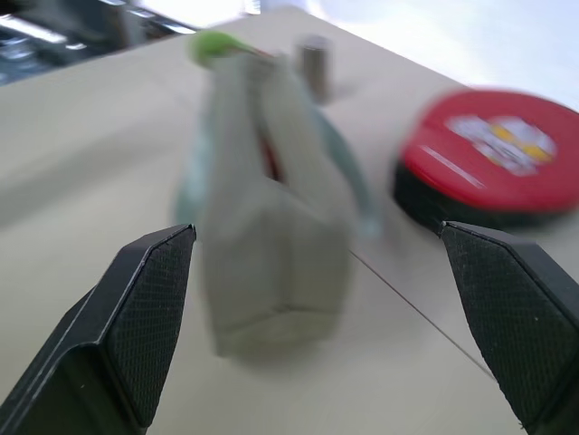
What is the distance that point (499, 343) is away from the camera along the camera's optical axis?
0.246 ft

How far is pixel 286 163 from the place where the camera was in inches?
8.76

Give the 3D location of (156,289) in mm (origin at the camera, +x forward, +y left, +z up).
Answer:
(74, 27, -15)

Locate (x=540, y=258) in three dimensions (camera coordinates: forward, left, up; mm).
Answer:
(72, -52, -8)

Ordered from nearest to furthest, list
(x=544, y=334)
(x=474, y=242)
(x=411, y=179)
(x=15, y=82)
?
(x=544, y=334) → (x=474, y=242) → (x=411, y=179) → (x=15, y=82)

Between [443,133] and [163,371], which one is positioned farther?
[443,133]

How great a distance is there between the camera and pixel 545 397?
0.063m

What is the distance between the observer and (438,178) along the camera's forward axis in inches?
13.59

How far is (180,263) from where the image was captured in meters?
0.090

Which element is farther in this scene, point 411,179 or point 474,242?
point 411,179

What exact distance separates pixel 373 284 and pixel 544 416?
0.889 ft

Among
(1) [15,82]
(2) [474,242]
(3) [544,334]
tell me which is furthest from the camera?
(1) [15,82]

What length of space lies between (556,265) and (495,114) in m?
0.419

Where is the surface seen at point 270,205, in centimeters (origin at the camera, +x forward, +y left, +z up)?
(19.6, 0.8, 0.6)

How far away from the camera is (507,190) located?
0.335 meters

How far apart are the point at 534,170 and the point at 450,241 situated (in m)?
0.329

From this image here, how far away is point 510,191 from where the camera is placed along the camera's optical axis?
1.099 feet

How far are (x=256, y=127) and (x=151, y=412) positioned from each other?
0.198 m

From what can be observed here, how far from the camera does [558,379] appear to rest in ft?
0.199

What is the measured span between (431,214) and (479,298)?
29.9 centimetres

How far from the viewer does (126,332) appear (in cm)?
6.2

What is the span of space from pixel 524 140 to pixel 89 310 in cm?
44.9
